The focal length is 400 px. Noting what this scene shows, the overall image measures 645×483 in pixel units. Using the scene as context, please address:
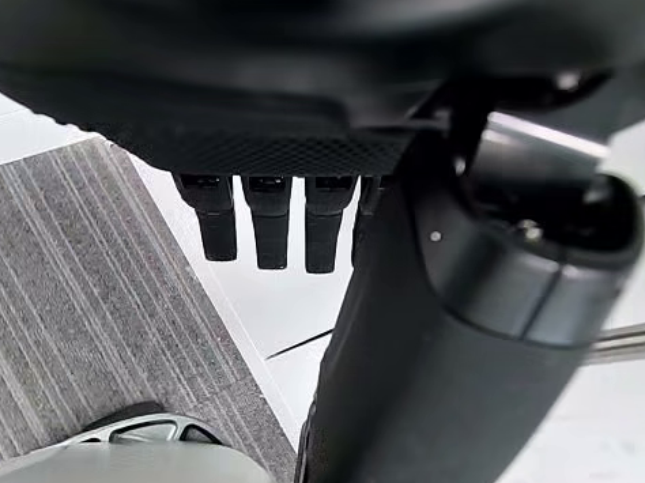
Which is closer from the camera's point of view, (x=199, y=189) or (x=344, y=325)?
(x=344, y=325)

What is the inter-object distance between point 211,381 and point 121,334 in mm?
143

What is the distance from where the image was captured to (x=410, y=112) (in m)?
0.051

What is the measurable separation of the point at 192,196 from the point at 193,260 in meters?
0.507

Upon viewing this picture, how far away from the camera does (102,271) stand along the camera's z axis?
56.9 centimetres

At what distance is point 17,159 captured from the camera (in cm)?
56.0

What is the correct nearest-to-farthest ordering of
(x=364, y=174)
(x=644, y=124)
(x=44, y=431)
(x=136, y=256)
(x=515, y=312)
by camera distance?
1. (x=515, y=312)
2. (x=364, y=174)
3. (x=644, y=124)
4. (x=44, y=431)
5. (x=136, y=256)

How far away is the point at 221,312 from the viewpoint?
1.970 ft

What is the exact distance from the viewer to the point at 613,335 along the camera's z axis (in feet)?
0.376

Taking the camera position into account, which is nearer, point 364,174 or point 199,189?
point 364,174

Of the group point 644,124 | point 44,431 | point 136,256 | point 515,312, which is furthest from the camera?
point 136,256

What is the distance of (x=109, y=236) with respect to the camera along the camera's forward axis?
59.0 cm

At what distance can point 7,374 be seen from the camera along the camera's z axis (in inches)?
18.90

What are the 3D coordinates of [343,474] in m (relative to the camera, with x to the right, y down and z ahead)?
(0.003, 0.037, 0.060)

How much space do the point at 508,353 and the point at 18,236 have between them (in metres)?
0.665

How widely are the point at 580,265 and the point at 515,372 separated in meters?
0.013

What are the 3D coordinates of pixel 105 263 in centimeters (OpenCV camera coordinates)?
(-31.3, 3.1, 57.4)

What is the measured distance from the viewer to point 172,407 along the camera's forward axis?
536mm

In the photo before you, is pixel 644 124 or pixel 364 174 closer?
pixel 364 174

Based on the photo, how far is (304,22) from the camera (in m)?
0.042

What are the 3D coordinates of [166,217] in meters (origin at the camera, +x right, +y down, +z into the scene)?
(-0.240, -0.037, 0.625)

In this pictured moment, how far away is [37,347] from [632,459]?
608 millimetres
